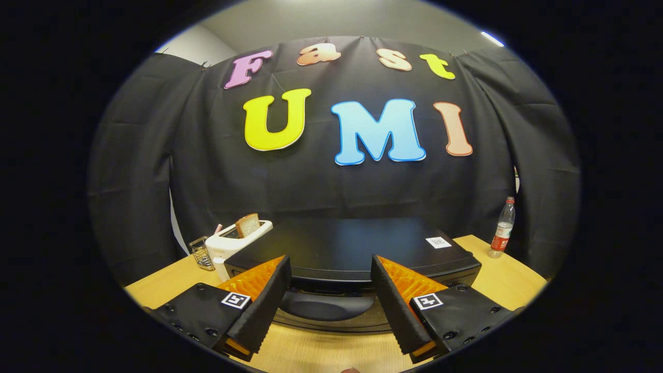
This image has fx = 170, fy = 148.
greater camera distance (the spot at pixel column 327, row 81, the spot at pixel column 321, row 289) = the spot at pixel column 327, row 81
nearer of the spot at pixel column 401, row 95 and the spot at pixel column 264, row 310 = the spot at pixel column 264, row 310
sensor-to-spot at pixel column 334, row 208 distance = 0.638 metres
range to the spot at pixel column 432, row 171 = 0.589 metres
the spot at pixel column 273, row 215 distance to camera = 0.657 metres
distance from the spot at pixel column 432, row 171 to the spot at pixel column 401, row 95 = 0.404 metres
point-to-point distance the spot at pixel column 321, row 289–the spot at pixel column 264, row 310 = 0.088 metres
